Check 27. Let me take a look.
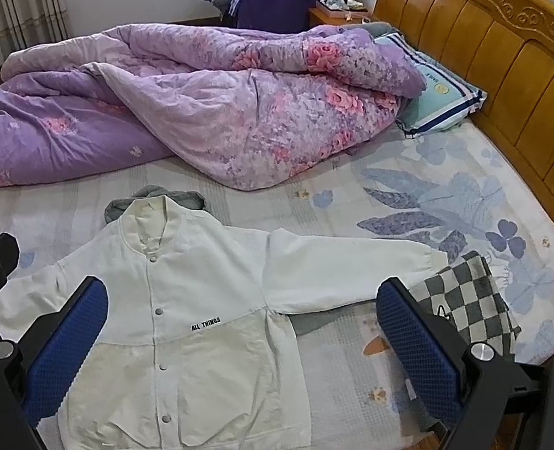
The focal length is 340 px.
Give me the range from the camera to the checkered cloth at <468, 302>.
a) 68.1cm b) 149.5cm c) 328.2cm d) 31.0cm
a) 68.1cm
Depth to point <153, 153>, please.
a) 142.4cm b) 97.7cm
b) 97.7cm
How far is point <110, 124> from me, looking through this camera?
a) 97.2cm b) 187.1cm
a) 97.2cm
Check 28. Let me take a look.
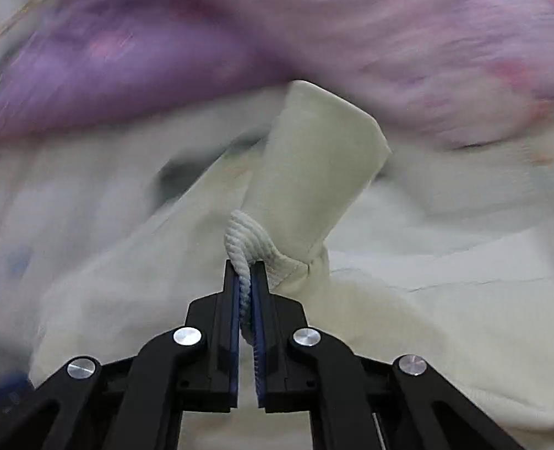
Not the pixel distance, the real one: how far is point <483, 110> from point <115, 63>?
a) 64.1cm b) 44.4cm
a) 64.1cm
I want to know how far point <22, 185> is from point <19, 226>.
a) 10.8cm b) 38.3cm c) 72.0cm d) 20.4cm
a) 10.8cm
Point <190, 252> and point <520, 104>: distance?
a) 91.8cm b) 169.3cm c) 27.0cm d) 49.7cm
d) 49.7cm
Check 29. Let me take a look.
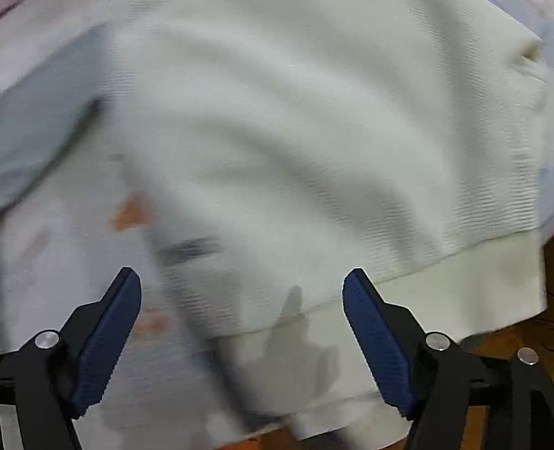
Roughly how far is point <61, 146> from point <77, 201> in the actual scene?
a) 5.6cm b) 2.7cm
a) 5.6cm
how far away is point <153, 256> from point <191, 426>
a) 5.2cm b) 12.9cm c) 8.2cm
b) 12.9cm
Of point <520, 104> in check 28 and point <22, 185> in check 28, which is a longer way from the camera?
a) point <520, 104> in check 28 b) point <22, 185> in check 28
b) point <22, 185> in check 28
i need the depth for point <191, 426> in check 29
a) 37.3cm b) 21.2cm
b) 21.2cm
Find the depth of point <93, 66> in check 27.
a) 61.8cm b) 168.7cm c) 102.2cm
c) 102.2cm
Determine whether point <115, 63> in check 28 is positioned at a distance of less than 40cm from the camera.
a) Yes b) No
b) No
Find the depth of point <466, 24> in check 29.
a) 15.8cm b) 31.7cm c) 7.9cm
a) 15.8cm
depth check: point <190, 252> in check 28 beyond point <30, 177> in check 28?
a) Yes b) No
b) No
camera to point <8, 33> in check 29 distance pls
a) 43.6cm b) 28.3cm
b) 28.3cm
